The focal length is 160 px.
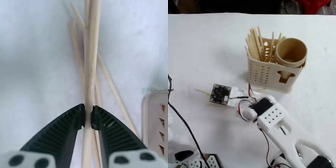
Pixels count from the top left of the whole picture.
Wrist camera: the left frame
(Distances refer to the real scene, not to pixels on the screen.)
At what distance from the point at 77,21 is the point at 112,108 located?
10.7 centimetres

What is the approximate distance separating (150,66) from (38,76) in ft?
0.439

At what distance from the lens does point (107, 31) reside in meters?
0.178

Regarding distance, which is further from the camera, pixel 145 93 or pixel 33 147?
pixel 145 93

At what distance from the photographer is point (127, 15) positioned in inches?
7.08

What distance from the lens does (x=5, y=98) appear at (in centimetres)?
16.5

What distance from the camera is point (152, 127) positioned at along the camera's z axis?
18.7cm

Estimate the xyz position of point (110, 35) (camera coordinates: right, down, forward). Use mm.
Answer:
(31, -55, 179)

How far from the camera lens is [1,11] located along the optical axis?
156 millimetres

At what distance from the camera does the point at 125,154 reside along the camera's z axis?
0.249 feet

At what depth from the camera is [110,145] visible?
0.283 feet

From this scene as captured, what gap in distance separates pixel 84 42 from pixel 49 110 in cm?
8.3

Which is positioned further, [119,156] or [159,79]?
[159,79]

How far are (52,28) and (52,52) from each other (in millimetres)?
25

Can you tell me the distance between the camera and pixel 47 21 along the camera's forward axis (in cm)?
16.5

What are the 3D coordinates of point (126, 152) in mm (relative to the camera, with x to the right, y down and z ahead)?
(21, 34, 77)

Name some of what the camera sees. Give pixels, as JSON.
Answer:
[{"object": "wooden chopstick", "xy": [93, 66]}]
